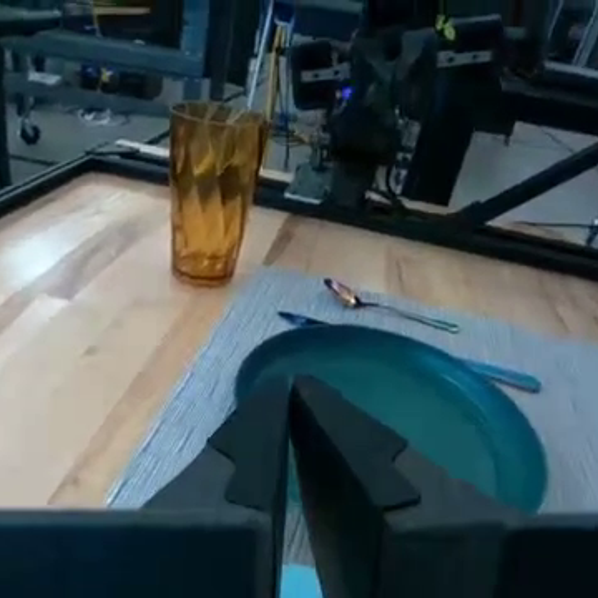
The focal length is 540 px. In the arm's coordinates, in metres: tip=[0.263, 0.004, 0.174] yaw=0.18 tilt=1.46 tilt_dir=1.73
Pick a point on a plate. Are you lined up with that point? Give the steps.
Plate: pixel (436, 399)
Where the gripper would land, going straight down: below the image
Error right in the image ≈ 0.175 m
Error up in the image ≈ 0.255 m
Image right, in the arm's axes = (cos(yaw), sin(yaw)) = (cos(0.18), sin(0.18)) = (0.984, 0.179)
Image up, in the arm's axes = (-sin(yaw), cos(yaw)) = (-0.179, 0.984)
Move = error right × image right + error up × image up = 0.175 × (0.984, 0.179) + 0.255 × (-0.179, 0.984) = (0.127, 0.282) m
Target = tip + move = (0.263, 0.004) + (0.127, 0.282) = (0.390, 0.286) m
Distance to move = √(0.127² + 0.282²) = 0.309 m
Lined up (within 0.02 m)? 0.309 ≥ 0.02, so no
